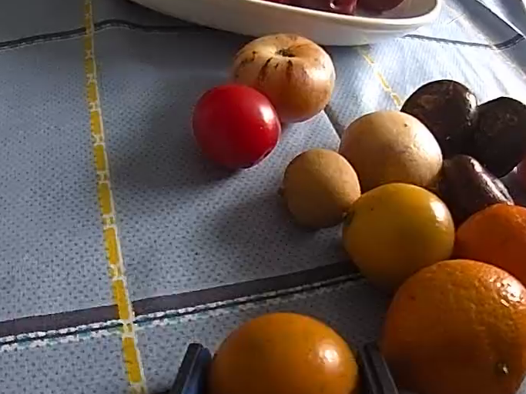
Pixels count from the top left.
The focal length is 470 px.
1. Suppose you stand behind the camera facing the same way. Which shoulder, left or right, is the orange at (461, 330) farther from?
Left.
2. Which direction would be a mistaken instruction for sliding from the small red tomato at (234, 118) over to the orange at (461, 330) in this image, right or left?
Left.
